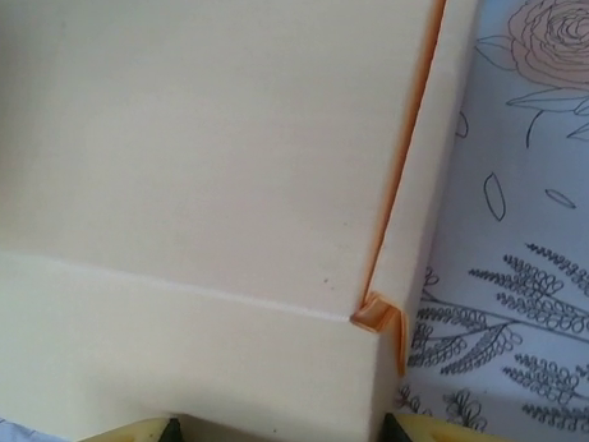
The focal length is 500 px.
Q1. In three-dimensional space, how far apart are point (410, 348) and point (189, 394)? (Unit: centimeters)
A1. 4.7 cm

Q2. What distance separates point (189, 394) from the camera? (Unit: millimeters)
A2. 85 mm

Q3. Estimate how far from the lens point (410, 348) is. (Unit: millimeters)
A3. 104 mm

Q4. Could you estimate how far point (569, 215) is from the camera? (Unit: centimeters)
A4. 11.3 cm

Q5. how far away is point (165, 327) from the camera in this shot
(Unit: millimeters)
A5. 86 mm

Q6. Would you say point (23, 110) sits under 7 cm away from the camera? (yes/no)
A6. no

